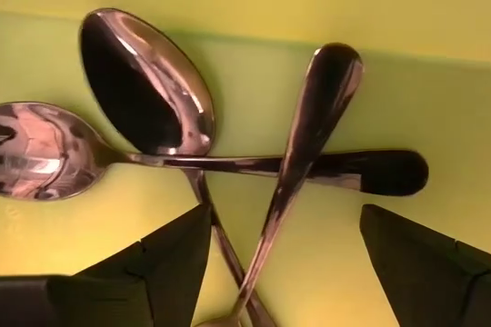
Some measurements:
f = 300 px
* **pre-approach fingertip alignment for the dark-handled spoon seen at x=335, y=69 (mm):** right by 11, then up by 53
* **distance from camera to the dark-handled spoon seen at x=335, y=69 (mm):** 83
